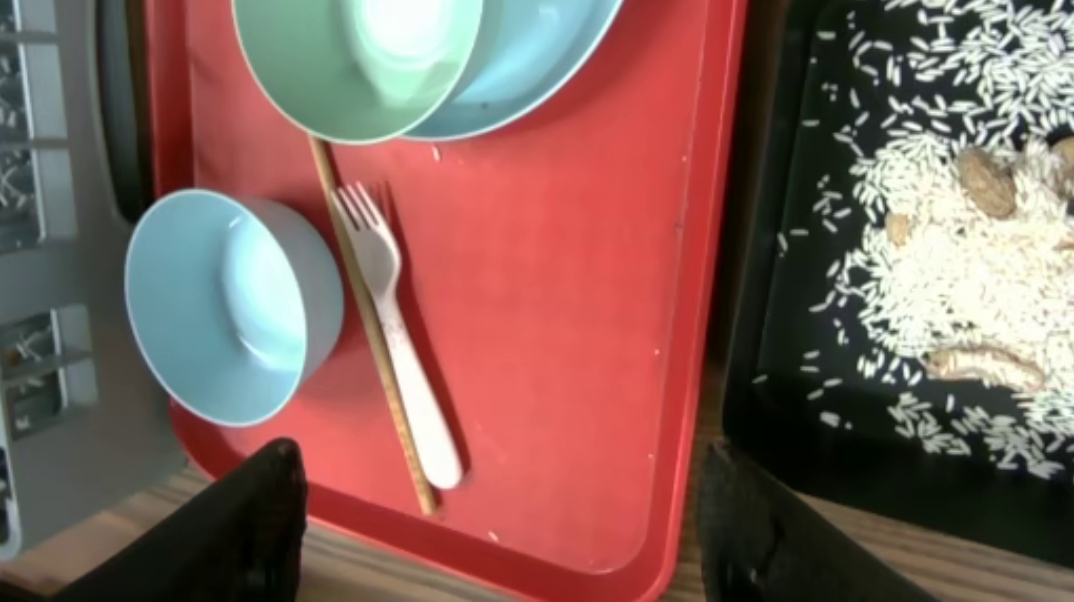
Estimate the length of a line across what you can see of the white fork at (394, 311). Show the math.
Real size ≈ 15.8 cm
Endpoints: (354, 188), (453, 487)
Size in pixels = √((453 − 354)² + (487 − 188)²) = 315 px
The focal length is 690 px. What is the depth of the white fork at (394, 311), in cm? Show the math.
Distance = focal length × real size / size in pixels = 690 × 15.8 / 315 = 34.6 cm
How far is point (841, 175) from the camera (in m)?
0.252
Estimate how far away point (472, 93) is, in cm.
30.3
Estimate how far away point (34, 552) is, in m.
0.525
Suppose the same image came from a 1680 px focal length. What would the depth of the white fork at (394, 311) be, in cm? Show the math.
Distance = focal length × real size / size in pixels = 1680 × 15.8 / 315 = 84.3 cm
